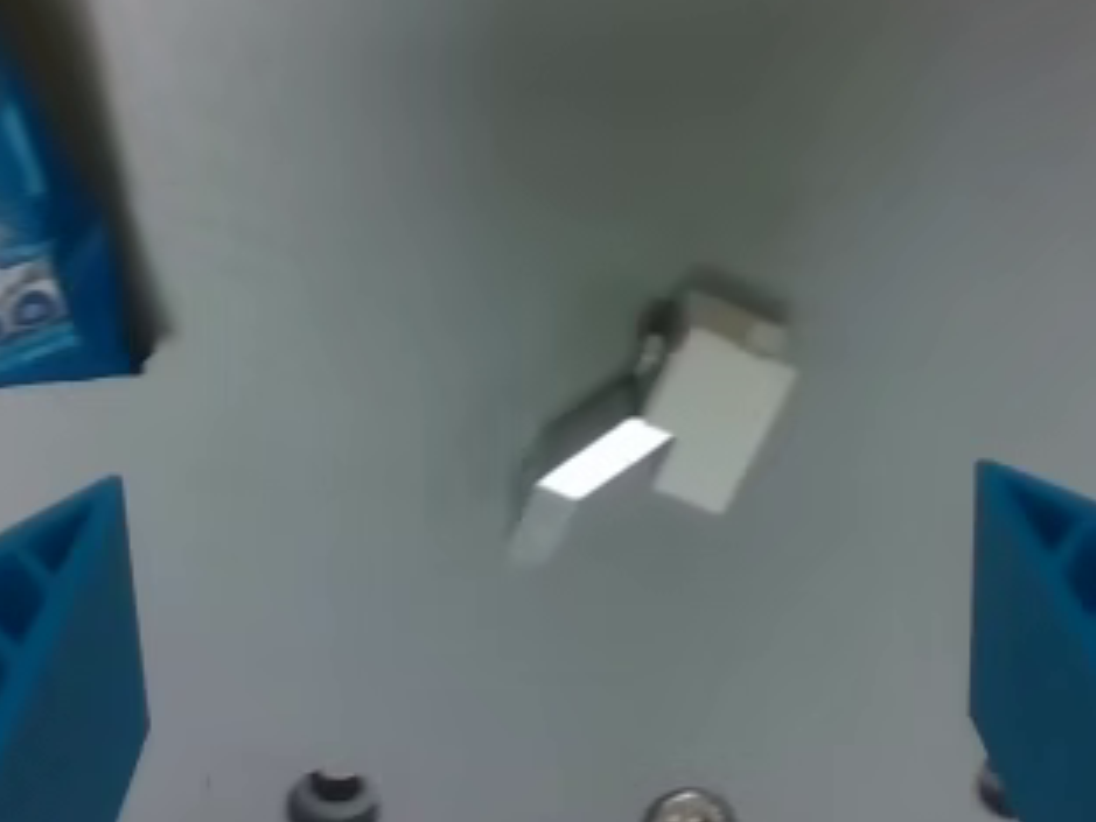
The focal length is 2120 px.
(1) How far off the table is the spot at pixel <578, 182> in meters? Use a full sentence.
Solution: Measured up from the table, the spot at pixel <578, 182> is at 0.000 metres.
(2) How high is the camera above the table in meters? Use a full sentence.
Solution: The camera is 0.351 metres above the table.
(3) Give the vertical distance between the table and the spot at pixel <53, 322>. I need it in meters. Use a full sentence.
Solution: The spot at pixel <53, 322> is 0.020 metres above the table.
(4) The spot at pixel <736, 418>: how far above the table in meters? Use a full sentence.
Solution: Relative to the table, the height of the spot at pixel <736, 418> is 0.022 metres.
